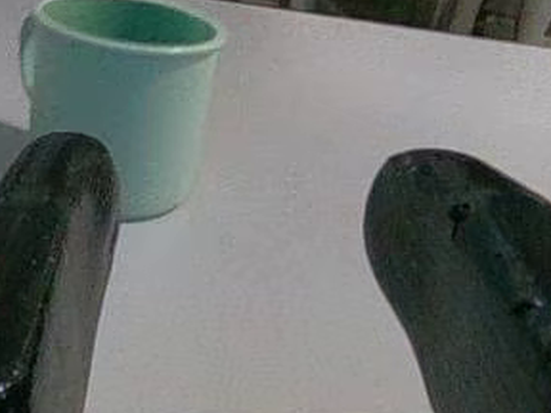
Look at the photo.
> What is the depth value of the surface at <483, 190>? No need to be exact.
8 cm
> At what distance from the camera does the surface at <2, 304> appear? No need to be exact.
6 cm
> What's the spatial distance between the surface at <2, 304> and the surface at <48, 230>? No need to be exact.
1 cm
